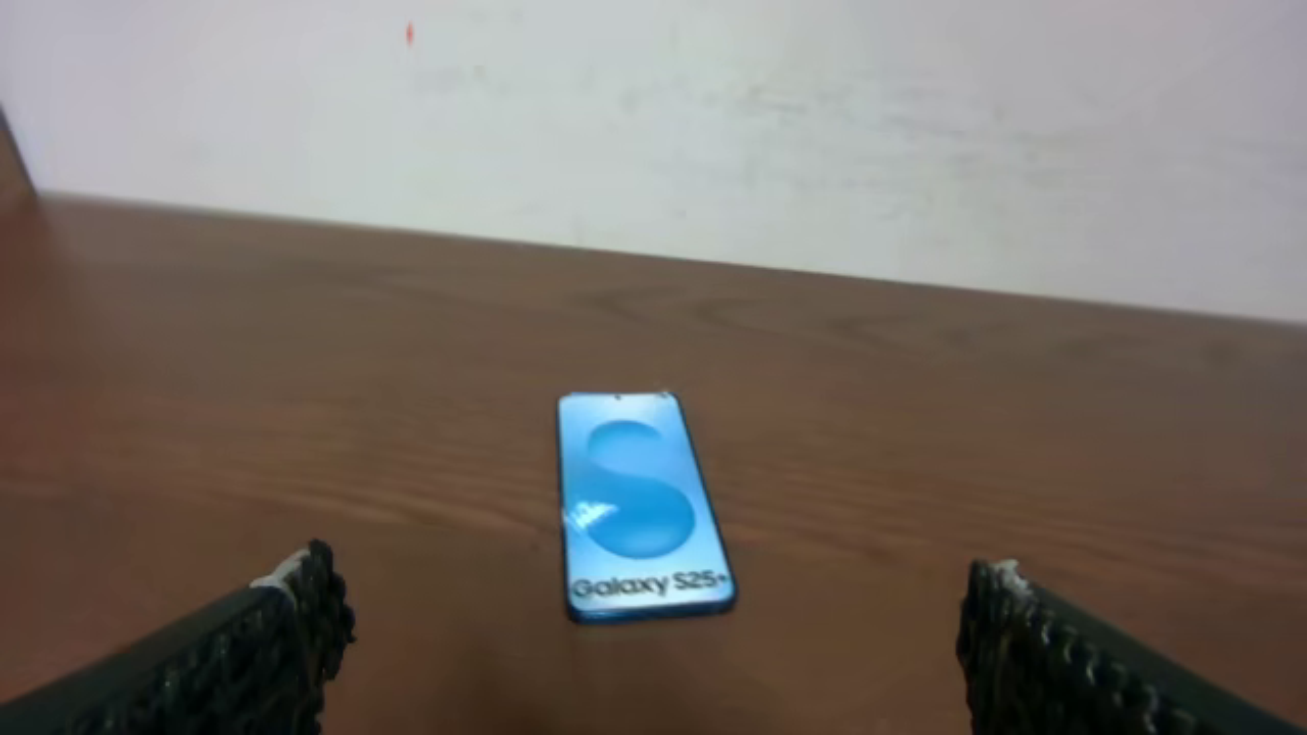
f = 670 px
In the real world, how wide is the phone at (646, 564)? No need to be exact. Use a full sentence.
In reality, the phone at (646, 564) is 7 cm wide.

